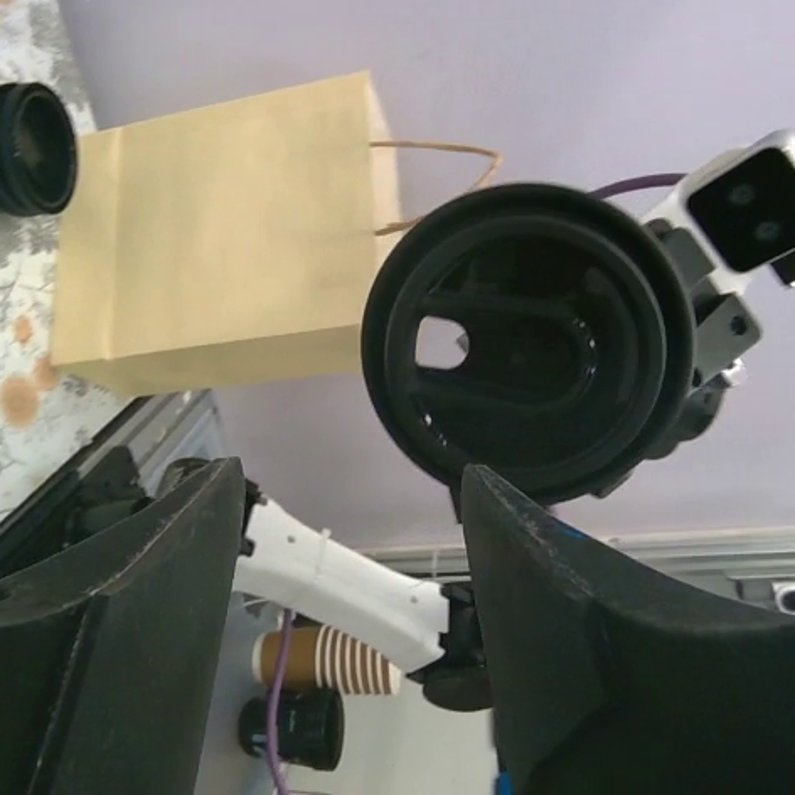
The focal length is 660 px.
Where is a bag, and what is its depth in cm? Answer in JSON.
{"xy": [231, 229], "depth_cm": 51.3}
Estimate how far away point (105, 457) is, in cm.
57.4
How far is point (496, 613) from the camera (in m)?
0.111
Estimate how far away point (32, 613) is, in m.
0.063
